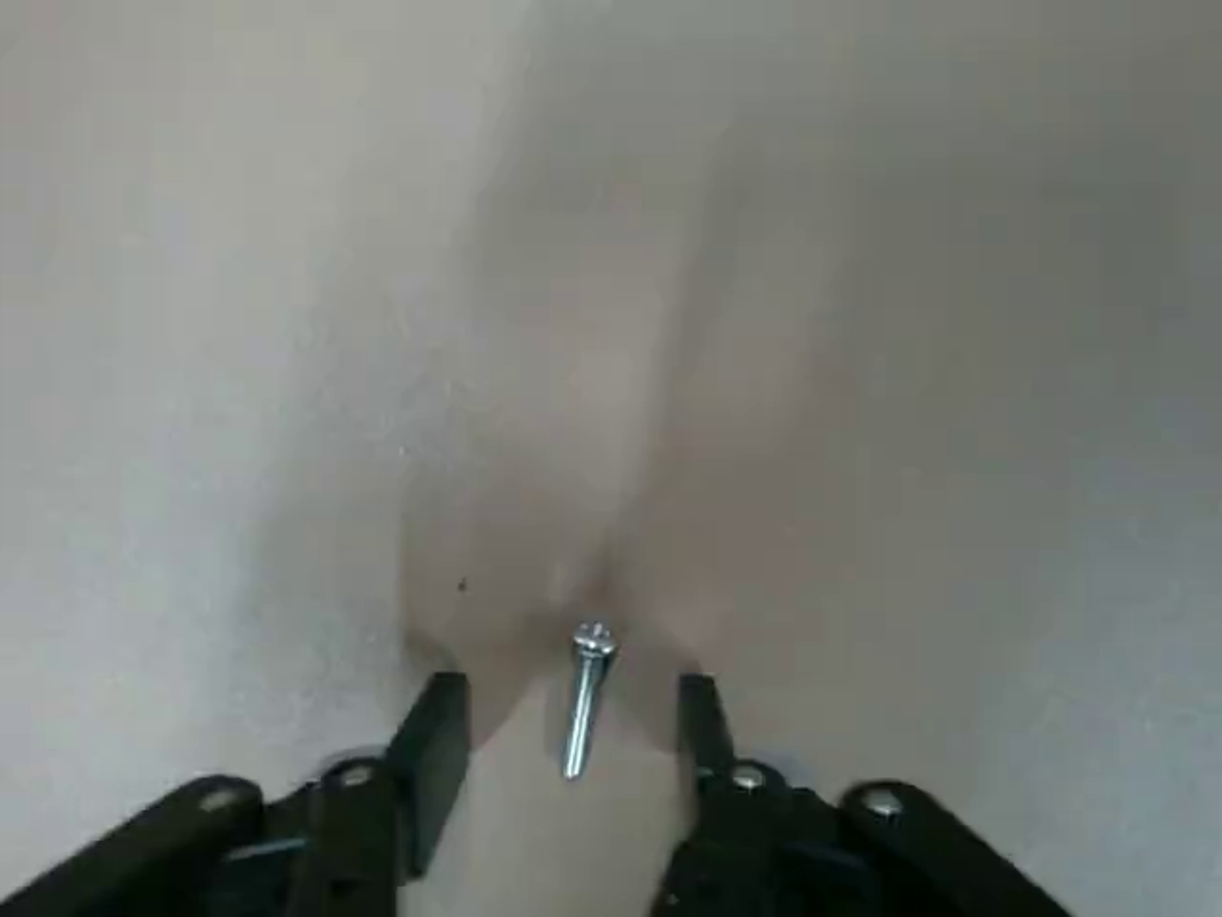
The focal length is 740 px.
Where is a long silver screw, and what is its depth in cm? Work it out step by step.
Position in the image: (587, 690)
Opposite edges: (583, 772), (597, 621)
Size in the image = √((597 - 583)² + (772 - 621)²) = 152 px
Real size ≈ 3.4 cm
Distance = focal length · real size / size in the image = 740 · 3.4 / 152 = 16.6 cm
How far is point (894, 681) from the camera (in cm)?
15.6
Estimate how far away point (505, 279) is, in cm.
14.3
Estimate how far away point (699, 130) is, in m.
0.139
